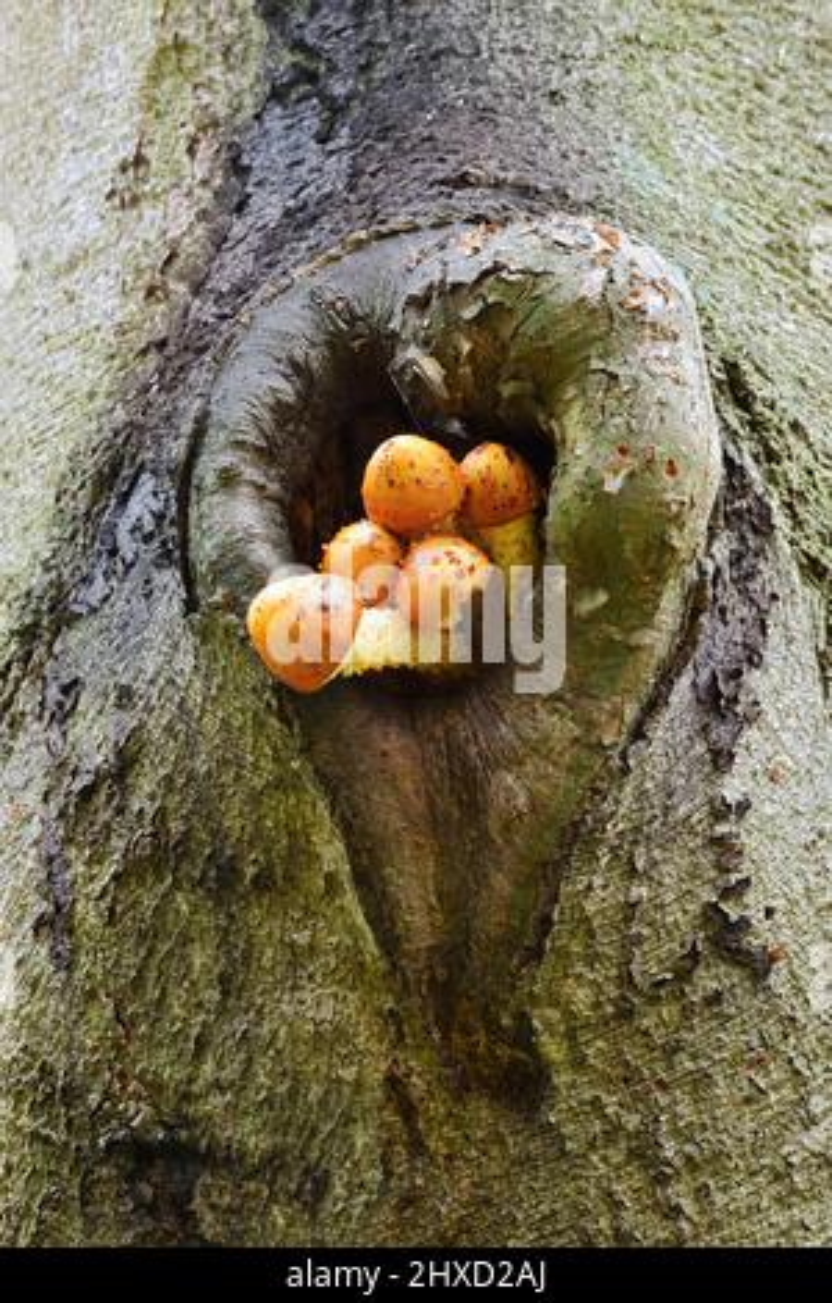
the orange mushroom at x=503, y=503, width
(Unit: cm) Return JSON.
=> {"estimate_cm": 4.1}
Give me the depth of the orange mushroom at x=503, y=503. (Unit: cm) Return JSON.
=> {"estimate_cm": 134.9}
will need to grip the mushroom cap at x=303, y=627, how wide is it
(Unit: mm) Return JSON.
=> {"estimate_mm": 58}
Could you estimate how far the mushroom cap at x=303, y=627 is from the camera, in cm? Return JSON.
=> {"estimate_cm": 129.8}
